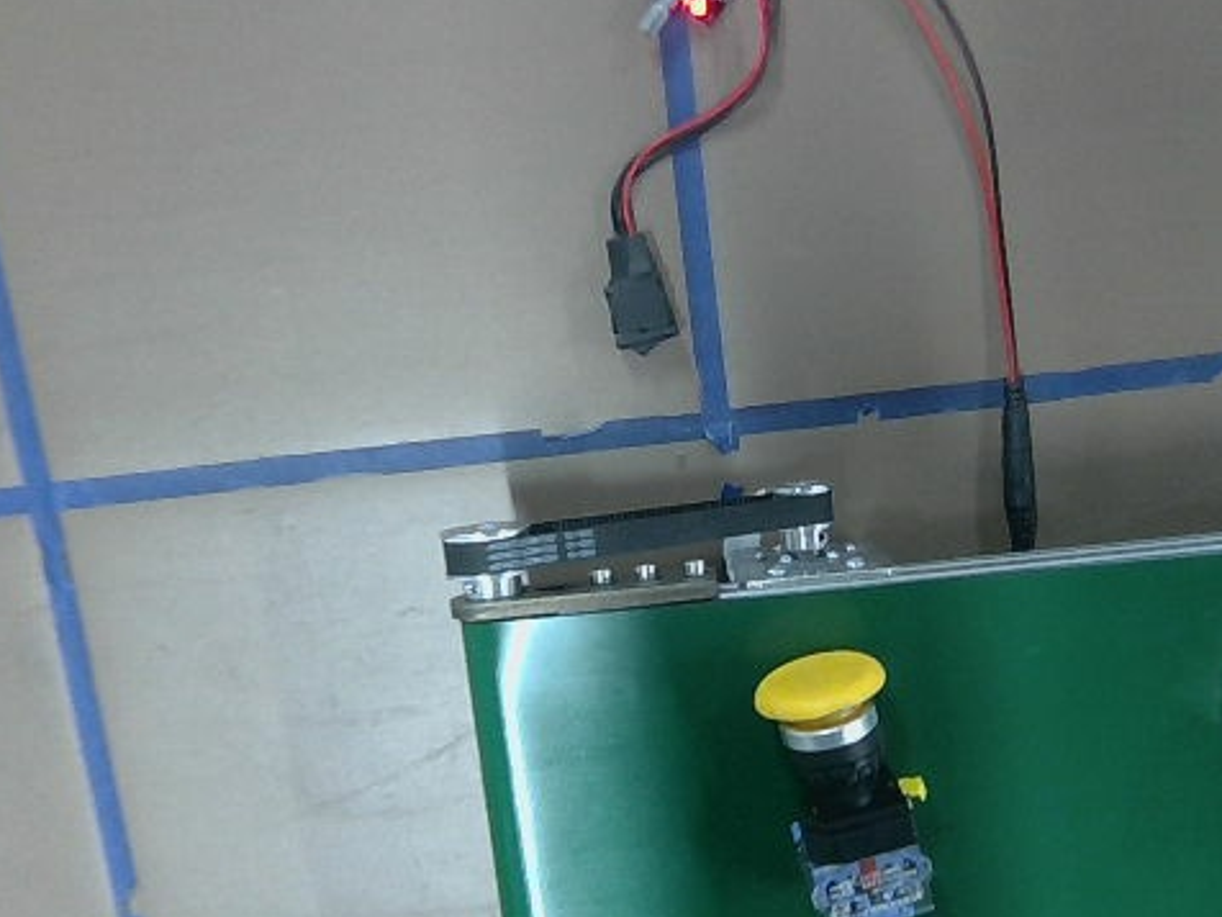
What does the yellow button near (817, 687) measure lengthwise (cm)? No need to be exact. I'd say 4 centimeters.
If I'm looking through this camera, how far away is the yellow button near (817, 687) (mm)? Its depth is about 354 millimeters.
